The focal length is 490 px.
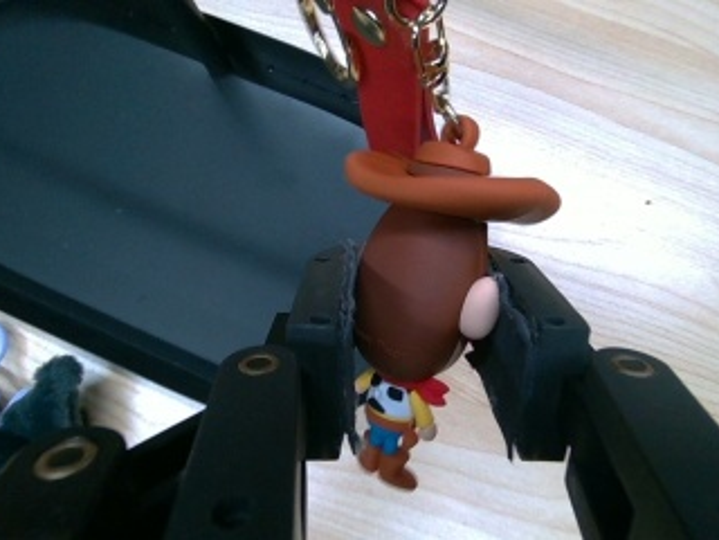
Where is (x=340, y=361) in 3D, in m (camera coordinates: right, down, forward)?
(-0.003, 0.014, 0.077)

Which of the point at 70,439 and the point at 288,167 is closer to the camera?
the point at 70,439

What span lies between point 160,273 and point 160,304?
0.01 meters

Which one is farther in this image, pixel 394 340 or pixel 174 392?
pixel 174 392

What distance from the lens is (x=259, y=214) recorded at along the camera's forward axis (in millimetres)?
236

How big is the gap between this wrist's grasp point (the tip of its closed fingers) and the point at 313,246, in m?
0.13

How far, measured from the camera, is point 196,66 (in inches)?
9.64

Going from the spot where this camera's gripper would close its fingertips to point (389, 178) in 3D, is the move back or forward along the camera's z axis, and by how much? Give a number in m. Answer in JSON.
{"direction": "back", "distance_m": 0.027}

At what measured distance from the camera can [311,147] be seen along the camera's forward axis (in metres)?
0.24

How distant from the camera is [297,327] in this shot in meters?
0.08

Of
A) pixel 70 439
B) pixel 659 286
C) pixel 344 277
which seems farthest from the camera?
pixel 659 286

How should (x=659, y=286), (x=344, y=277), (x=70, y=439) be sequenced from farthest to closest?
(x=659, y=286) → (x=344, y=277) → (x=70, y=439)

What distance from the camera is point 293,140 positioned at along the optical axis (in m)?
0.24

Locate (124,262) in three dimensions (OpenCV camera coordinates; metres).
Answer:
(-0.114, -0.004, 0.240)

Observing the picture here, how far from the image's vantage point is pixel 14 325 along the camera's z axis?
24.5 cm

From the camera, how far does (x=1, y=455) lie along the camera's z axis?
20.0cm

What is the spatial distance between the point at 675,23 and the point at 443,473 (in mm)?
243

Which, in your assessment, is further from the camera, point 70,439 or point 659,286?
point 659,286

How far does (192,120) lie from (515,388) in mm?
217

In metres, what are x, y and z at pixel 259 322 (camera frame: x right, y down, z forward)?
(-0.047, 0.025, 0.233)

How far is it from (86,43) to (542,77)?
22.9 centimetres

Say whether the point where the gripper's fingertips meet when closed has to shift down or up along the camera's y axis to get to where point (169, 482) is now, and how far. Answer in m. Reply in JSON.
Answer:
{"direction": "down", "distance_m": 0.022}

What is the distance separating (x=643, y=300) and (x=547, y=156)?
0.08 m

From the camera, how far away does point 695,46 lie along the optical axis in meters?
0.23

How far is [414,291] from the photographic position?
0.09 metres

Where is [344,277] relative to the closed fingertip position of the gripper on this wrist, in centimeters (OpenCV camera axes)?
(-1.5, -0.5, -2.1)

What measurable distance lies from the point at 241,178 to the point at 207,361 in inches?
3.49
